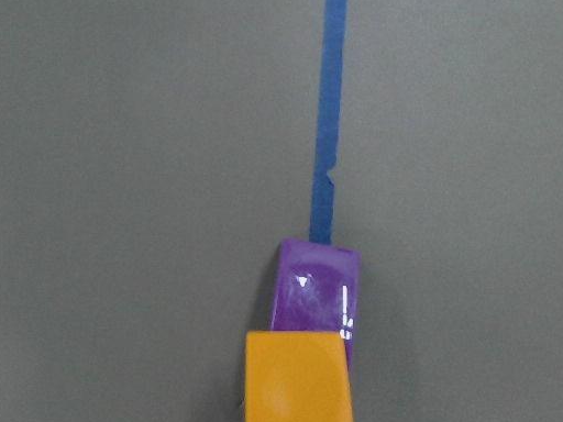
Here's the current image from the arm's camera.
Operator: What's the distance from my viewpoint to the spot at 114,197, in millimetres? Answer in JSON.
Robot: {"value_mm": 220}
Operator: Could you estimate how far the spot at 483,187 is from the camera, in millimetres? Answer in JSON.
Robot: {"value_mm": 228}
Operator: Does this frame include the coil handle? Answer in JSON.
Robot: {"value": false}
